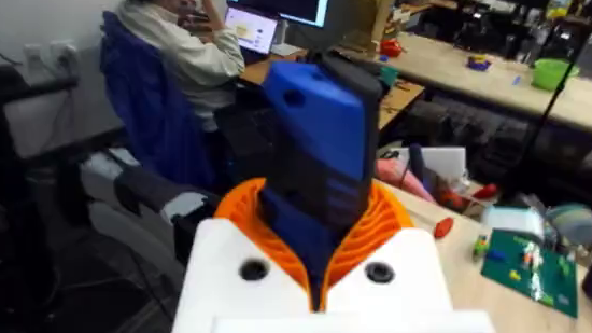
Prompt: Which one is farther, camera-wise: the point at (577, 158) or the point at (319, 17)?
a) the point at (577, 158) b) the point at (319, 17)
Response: a) the point at (577, 158)

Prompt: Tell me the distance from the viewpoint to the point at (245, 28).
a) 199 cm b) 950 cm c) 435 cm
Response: a) 199 cm

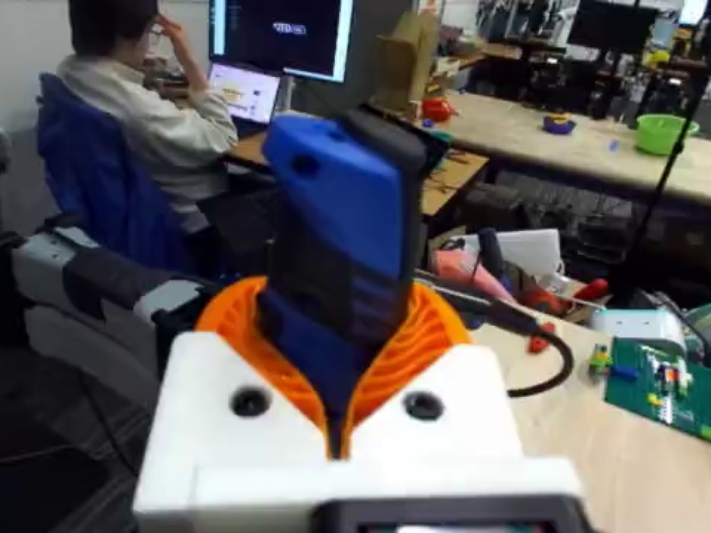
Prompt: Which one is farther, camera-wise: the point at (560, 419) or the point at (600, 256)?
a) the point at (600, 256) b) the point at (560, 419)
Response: a) the point at (600, 256)

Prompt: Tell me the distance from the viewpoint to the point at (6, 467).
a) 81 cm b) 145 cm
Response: b) 145 cm

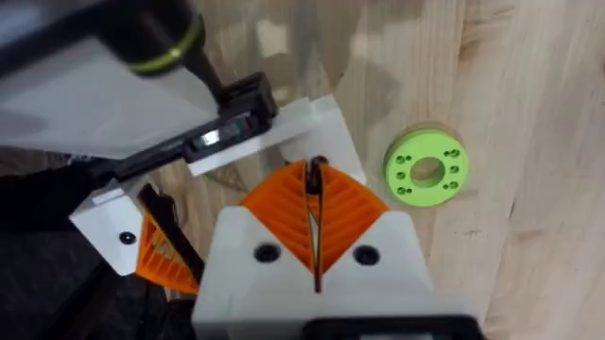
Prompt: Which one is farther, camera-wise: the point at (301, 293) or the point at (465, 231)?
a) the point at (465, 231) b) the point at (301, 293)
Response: a) the point at (465, 231)

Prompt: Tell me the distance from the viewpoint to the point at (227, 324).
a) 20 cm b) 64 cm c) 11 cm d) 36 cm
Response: c) 11 cm

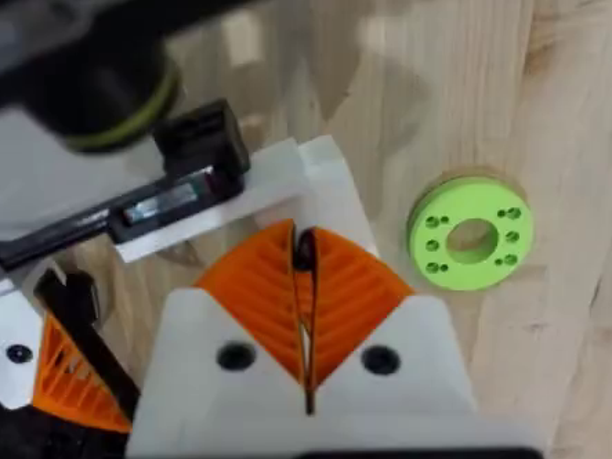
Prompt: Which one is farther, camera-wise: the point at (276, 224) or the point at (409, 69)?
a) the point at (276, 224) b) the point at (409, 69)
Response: b) the point at (409, 69)

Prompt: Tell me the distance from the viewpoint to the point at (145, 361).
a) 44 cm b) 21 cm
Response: a) 44 cm

